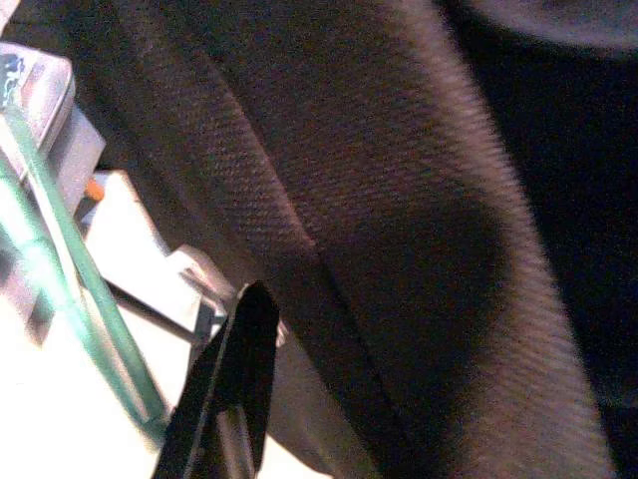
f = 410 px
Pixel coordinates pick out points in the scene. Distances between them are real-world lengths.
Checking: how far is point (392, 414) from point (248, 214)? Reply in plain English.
Point (392, 414) and point (248, 214) sit about 47 millimeters from each other.

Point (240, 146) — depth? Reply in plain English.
Seen from the camera, point (240, 146) lies at a depth of 71 millimeters.

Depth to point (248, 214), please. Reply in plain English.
The camera is separated from point (248, 214) by 73 millimeters.

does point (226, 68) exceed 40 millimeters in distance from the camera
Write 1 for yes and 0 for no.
1

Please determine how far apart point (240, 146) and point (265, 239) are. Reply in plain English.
The estimated distance from point (265, 239) to point (240, 146) is 17 millimeters.

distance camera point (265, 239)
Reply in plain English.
Point (265, 239) has a depth from the camera of 74 millimeters.

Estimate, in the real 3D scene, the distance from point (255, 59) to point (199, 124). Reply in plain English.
The distance separating point (255, 59) and point (199, 124) is roughly 15 millimeters.

